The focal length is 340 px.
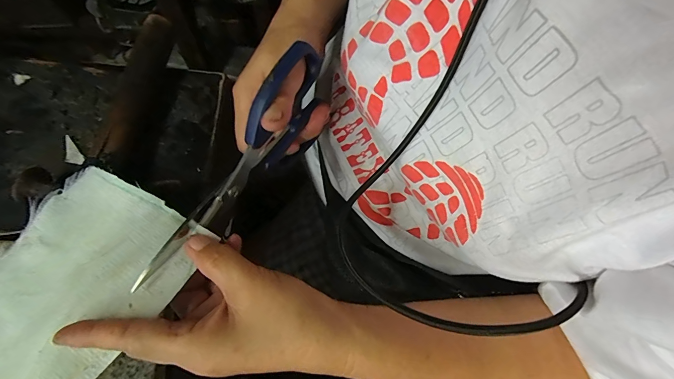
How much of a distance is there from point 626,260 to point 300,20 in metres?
0.243

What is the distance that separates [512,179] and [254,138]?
15.9 cm

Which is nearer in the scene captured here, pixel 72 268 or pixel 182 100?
pixel 72 268

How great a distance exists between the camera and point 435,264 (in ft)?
1.044

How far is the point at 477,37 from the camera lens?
0.184 m

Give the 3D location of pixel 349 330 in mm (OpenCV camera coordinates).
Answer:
(7, 80, 195)

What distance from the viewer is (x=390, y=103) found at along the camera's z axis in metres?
0.246

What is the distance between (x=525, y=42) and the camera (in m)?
0.156

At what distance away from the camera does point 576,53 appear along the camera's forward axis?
0.143 meters

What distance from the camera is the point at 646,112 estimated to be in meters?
0.132

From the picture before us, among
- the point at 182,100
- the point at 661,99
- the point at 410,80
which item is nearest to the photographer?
the point at 661,99

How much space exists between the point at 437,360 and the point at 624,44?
0.184 metres

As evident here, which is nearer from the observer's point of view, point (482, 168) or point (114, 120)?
point (482, 168)

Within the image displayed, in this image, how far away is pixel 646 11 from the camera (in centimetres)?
12.0

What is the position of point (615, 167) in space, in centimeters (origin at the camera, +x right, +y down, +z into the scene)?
(11.9, -1.0, 14.7)

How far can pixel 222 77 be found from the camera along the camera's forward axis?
1.049ft

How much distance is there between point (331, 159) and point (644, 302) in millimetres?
246

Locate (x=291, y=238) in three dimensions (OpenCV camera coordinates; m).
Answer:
(-0.061, 0.066, 0.460)

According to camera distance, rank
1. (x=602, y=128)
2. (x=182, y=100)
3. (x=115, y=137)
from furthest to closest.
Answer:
1. (x=182, y=100)
2. (x=115, y=137)
3. (x=602, y=128)

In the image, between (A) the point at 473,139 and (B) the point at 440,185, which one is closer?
(A) the point at 473,139

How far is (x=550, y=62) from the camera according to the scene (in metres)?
0.153

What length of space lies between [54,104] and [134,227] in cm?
16.9
